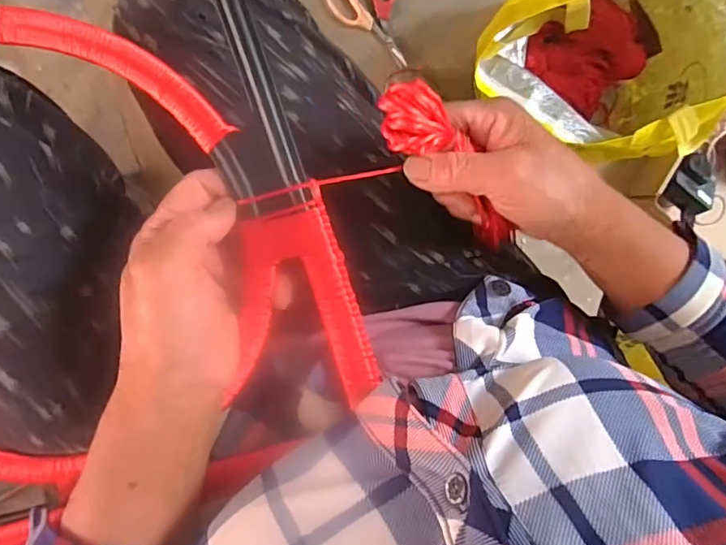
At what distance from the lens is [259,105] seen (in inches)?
11.40

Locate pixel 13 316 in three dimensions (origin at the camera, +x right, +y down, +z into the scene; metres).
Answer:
(-0.200, 0.024, 0.312)

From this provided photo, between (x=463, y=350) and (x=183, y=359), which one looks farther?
(x=463, y=350)

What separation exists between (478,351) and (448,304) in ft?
0.153

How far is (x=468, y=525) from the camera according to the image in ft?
0.724

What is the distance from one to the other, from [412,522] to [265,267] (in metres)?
0.154

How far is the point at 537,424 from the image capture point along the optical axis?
254 millimetres

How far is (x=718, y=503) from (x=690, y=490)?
0.034 feet

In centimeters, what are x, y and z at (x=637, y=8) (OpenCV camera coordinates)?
(35.3, -34.0, 66.5)

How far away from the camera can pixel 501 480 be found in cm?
23.7

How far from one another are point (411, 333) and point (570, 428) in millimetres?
114

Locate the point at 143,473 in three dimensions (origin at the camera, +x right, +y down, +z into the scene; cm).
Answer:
(-11.4, 10.3, 28.5)

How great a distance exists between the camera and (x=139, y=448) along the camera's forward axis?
28.0cm

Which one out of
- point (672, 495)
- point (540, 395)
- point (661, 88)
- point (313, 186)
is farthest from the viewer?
point (661, 88)

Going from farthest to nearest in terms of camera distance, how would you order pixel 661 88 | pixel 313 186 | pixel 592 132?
pixel 661 88 > pixel 592 132 > pixel 313 186

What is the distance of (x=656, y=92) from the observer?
27.23 inches

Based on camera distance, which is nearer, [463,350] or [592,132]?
[463,350]

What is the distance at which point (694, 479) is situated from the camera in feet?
0.767

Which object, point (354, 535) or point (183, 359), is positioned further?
point (183, 359)

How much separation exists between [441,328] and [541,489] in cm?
12.1

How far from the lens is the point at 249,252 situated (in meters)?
0.310

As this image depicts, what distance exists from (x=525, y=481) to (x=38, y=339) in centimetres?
27.7

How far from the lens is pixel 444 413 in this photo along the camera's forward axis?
0.271 metres
